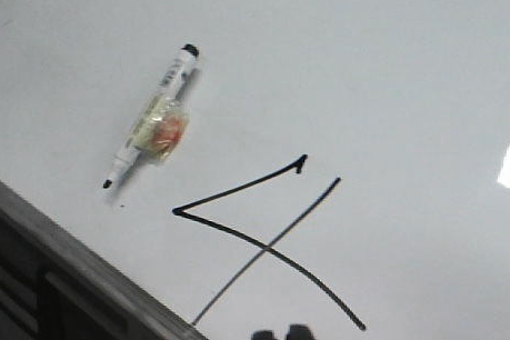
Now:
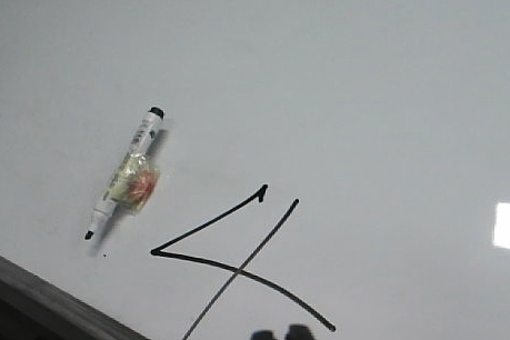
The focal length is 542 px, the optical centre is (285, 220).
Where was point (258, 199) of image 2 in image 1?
[295, 170]
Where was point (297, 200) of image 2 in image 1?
[338, 179]
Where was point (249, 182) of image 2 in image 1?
[287, 149]
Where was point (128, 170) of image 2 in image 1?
[154, 116]
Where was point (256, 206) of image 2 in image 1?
[292, 177]
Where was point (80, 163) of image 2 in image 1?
[99, 95]
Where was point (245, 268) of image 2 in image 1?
[274, 246]
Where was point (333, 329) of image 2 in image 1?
[363, 328]
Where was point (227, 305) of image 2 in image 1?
[251, 283]
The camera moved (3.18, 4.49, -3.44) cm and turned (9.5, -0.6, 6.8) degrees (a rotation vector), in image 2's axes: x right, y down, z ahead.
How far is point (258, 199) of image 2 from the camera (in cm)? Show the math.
Same point in image 1: (295, 170)
Lens distortion: small
With the camera's turn undone = (295, 170) rotated by (-9.5, 0.6, -6.8) degrees = (300, 259)
Disparity in y = 259 − 199 = 60 px
Pixels from centre = 259 − 220 = 39 px
Depth = (focal length × move down − pixels from centre × move ahead) / disparity = (542 × 4.49 − 39 × (-3.44)) / 60 = (2433.58 − (-134.16)) / 60 = 2567.74 / 60 = 42.8 cm
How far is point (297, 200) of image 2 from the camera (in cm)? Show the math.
Same point in image 1: (338, 179)
Lens distortion: small
With the camera's turn undone = (338, 179) rotated by (-9.5, 0.6, -6.8) degrees = (344, 263)
Disparity in y = 263 − 200 = 63 px
Pixels from centre = 263 − 220 = 43 px
Depth = (focal length × move down − pixels from centre × move ahead) / disparity = (542 × 4.49 − 43 × (-3.44)) / 63 = (2433.58 − (-147.92)) / 63 = 2581.5 / 63 = 41.0 cm
